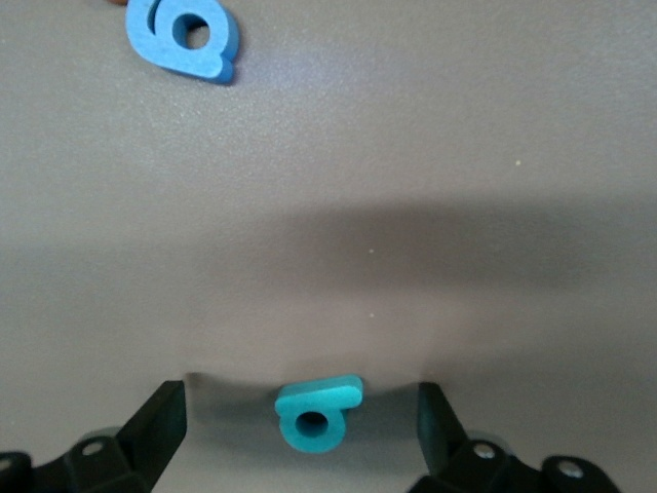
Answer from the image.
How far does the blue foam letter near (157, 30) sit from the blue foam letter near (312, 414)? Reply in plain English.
The segment joining the blue foam letter near (312, 414) and the blue foam letter near (157, 30) has a length of 140 mm.

